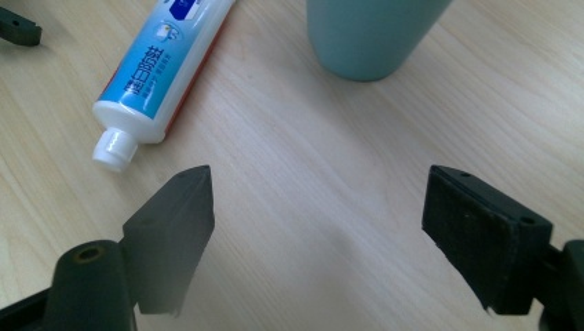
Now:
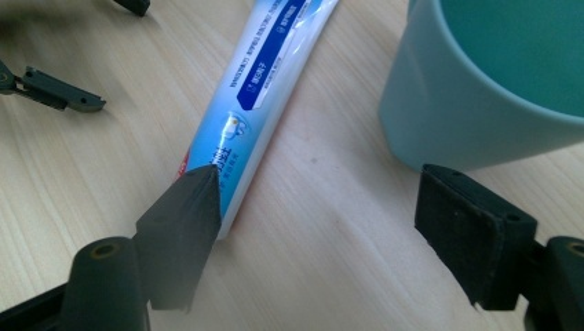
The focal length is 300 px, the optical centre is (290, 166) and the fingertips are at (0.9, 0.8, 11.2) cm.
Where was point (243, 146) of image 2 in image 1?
[175, 49]
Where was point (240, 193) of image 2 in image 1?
[175, 95]
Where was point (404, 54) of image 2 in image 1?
out of view
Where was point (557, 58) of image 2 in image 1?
out of view
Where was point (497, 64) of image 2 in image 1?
out of view
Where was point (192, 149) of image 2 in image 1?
[126, 57]
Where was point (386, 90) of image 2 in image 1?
[309, 12]
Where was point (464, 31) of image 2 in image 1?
out of view
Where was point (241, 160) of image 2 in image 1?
[174, 61]
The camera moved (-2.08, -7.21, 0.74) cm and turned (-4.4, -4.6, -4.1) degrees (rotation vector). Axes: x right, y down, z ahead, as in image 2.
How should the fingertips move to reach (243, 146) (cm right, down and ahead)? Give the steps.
In image 1: (175, 49)
Lens distortion: small
Without the rotation = (175, 49) rotated by (4.4, 4.6, 4.1) degrees = (208, 18)
Shift in y = 18 − 146 = -128 px
Pixels from centre = 18 − 166 = -148 px
Depth = (focal length × move down − pixels from centre × move ahead) / shift = (300 × (-7.21) − (-148) × 0.74) / (-128) = (-2163 − (-109.52)) / (-128) = -2053.48 / (-128) = 16.0 cm
Right of the camera = (x − centre x) × depth / focal length = (243 − 290) × 16.0 / 300 = -2.5 cm
Down from the camera = (y − centre y) × depth / focal length = (146 − 166) × 16.0 / 300 = -1.1 cm
From the fingertips = (right, down, depth) − fingertips = (-2.5, -1.1, 16.0) − (0.9, 0.8, 11.2) = (-3.4, -1.9, 4.8) cm
Between the fingers? no
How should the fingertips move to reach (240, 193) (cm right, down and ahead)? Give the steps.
In image 1: (175, 95)
Lens distortion: small
Without the rotation = (175, 95) rotated by (4.4, 4.6, 4.1) degrees = (206, 65)
Shift in y = 65 − 193 = -128 px
Pixels from centre = 65 − 166 = -101 px
Depth = (focal length × move down − pixels from centre × move ahead) / shift = (300 × (-7.21) − (-101) × 0.74) / (-128) = (-2163 − (-74.74)) / (-128) = -2088.26 / (-128) = 16.3 cm
Right of the camera = (x − centre x) × depth / focal length = (240 − 290) × 16.3 / 300 = -2.7 cm
Down from the camera = (y − centre y) × depth / focal length = (193 − 166) × 16.3 / 300 = 1.5 cm
From the fingertips = (right, down, depth) − fingertips = (-2.7, 1.5, 16.3) − (0.9, 0.8, 11.2) = (-3.6, 0.7, 5.1) cm
Between the fingers? no
